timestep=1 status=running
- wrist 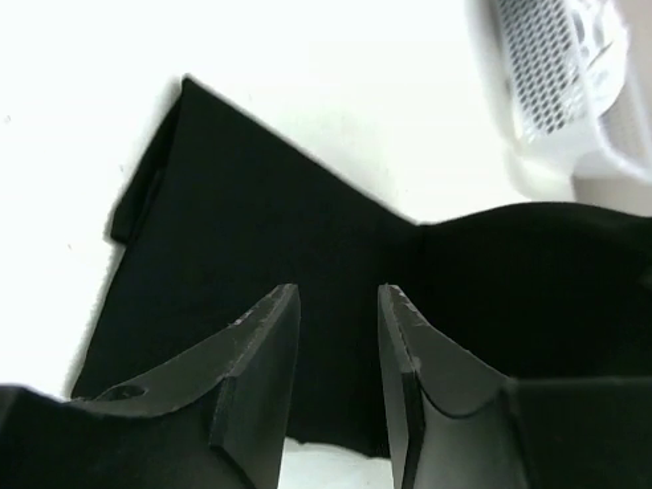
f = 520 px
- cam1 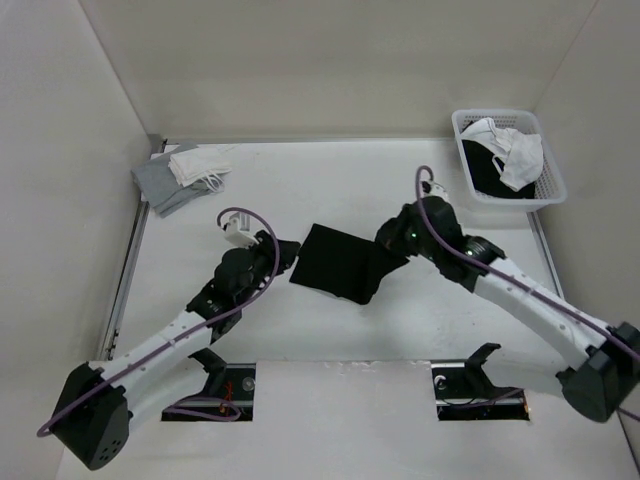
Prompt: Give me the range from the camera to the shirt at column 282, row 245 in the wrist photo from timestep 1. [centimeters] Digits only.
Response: 33.4

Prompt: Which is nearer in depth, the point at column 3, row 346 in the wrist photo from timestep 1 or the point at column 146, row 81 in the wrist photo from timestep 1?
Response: point at column 3, row 346 in the wrist photo from timestep 1

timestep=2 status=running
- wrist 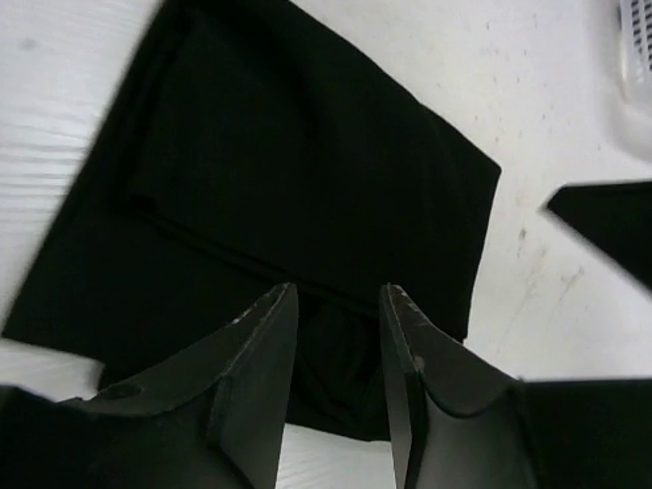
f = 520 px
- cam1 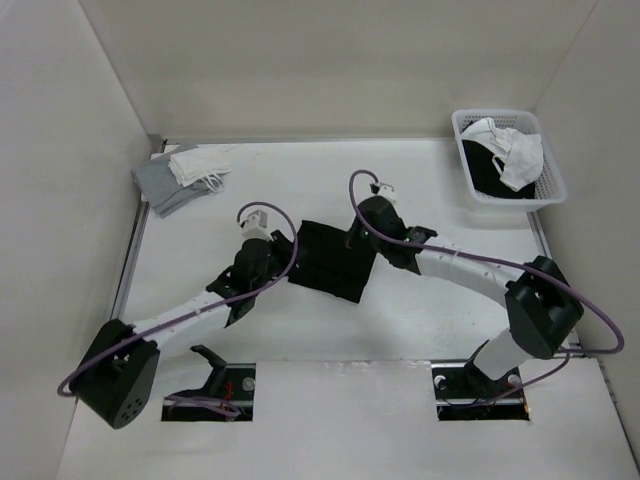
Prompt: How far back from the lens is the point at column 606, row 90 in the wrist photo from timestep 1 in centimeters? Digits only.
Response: 70.9

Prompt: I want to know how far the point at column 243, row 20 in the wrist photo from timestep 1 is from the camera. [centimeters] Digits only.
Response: 36.2

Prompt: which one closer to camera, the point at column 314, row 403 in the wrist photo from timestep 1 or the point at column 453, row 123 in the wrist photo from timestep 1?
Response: point at column 314, row 403 in the wrist photo from timestep 1

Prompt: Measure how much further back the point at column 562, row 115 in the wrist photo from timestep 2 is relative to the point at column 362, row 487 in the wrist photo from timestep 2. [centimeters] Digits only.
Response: 16.9

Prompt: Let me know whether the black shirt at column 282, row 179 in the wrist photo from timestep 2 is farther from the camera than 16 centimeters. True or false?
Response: true

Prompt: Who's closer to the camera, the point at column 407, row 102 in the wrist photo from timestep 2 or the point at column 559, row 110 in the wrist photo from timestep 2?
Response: point at column 407, row 102 in the wrist photo from timestep 2

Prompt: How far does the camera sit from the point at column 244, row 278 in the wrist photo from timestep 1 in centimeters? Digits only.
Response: 30.8

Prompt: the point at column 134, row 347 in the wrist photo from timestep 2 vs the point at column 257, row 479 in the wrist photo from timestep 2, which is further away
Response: point at column 134, row 347 in the wrist photo from timestep 2

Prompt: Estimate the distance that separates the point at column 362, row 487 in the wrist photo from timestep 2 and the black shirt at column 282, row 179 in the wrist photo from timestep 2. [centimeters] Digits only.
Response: 16.9

